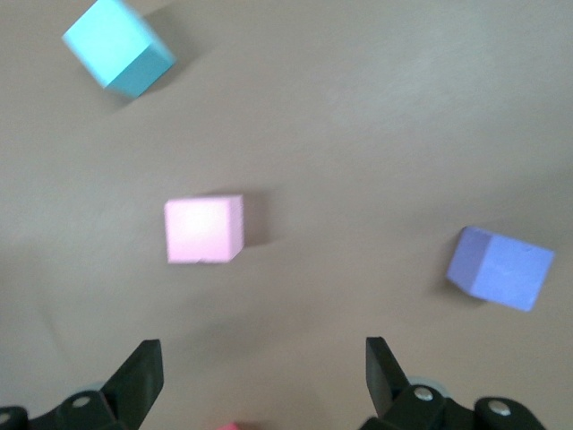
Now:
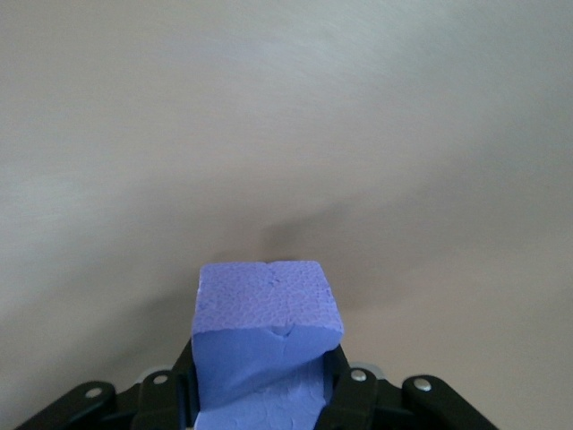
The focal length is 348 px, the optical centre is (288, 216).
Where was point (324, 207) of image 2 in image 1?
[494, 197]
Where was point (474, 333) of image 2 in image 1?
out of view
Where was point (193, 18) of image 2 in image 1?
[437, 87]
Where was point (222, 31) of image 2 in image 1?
[451, 95]
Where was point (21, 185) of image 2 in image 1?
[325, 167]
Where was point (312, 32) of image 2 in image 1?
[501, 98]
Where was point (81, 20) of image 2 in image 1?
[378, 85]
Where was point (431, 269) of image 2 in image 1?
[558, 244]
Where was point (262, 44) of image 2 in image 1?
[472, 103]
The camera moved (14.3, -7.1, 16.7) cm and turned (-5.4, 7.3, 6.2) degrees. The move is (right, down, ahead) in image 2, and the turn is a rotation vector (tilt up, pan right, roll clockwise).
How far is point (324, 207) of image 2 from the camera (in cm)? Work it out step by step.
Same point in image 1: (494, 197)
Lens distortion: small
With the camera's turn undone = (494, 197) rotated by (5.4, -7.3, -6.2) degrees = (435, 147)
Parallax in x = 435 - 324 = 111 px
Pixels from centre = 435 - 288 = 147 px
Depth = (focal length * move right - pixels from centre * move ahead) / parallax = (348 * 14.3 - 147 * 16.7) / 111 = (4976.4 - 2454.9) / 111 = 2521.5 / 111 = 22.7 cm
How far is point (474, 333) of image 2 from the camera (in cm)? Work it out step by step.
Same point in image 1: out of view, so can't triangulate
Depth ~ 24.7 cm
